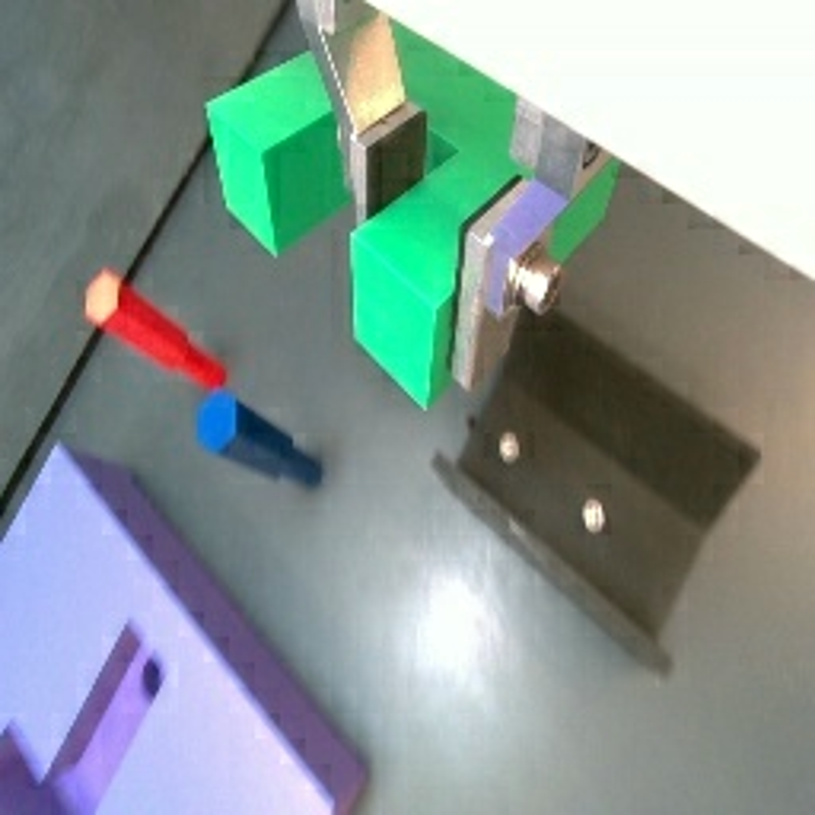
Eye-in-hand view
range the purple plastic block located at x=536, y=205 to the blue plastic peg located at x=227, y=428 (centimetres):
15
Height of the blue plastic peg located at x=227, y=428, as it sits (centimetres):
10
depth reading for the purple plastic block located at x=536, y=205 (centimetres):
12
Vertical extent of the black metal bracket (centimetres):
5
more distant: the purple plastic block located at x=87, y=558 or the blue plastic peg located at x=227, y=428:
purple plastic block
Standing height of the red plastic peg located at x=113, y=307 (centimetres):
10
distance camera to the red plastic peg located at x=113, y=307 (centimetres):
25
